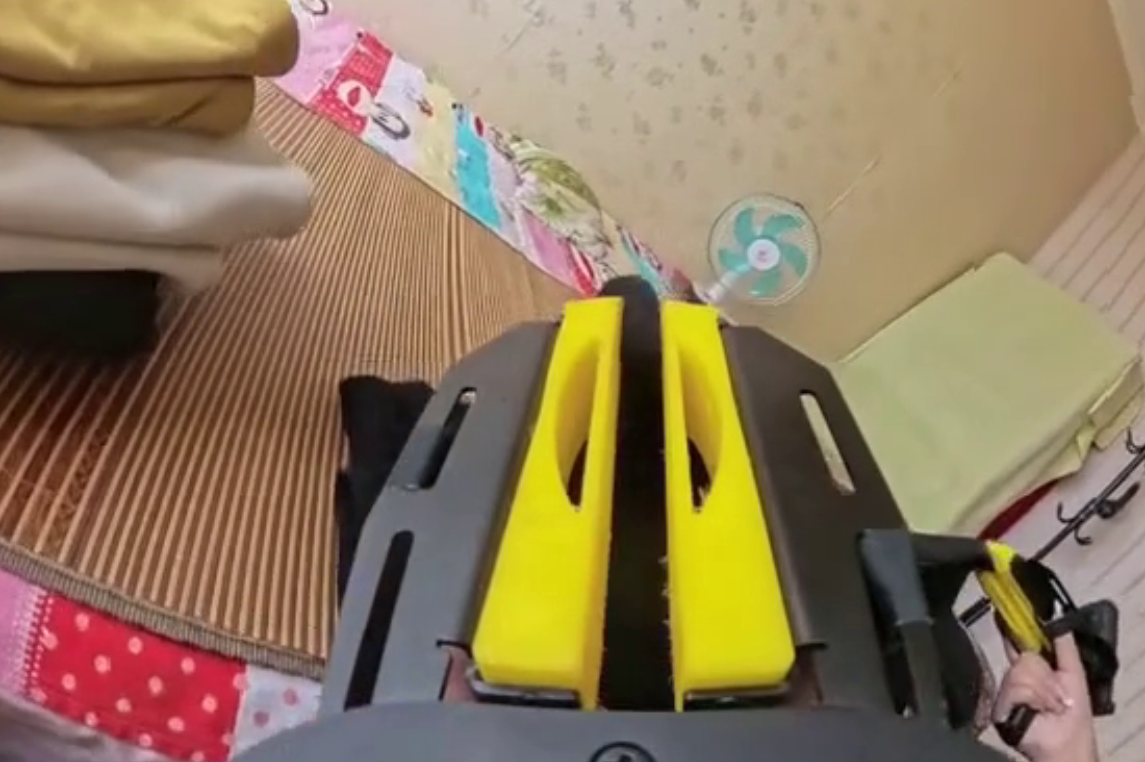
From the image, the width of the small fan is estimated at 0.37 m.
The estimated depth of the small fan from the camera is 1.94 m.
